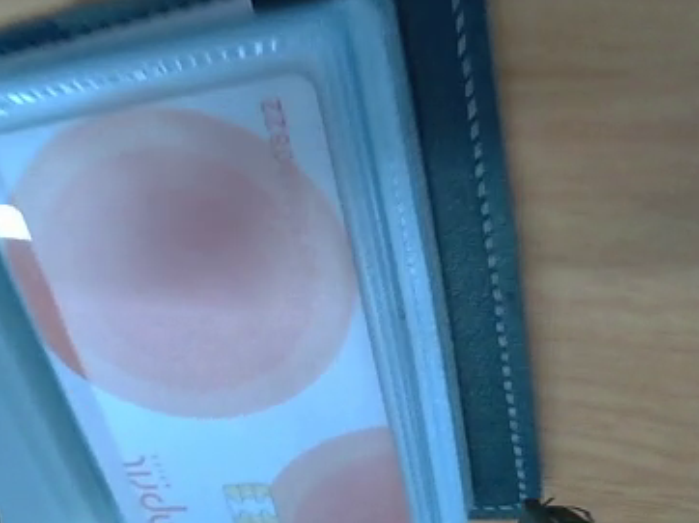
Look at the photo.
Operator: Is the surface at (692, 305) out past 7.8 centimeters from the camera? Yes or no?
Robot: Yes.
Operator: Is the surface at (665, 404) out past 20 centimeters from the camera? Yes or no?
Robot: No.
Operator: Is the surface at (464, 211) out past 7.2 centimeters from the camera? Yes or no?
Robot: Yes.
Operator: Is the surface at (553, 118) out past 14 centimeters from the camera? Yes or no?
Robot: No.
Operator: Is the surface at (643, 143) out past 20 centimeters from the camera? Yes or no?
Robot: No.
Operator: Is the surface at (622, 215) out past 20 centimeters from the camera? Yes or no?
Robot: No.
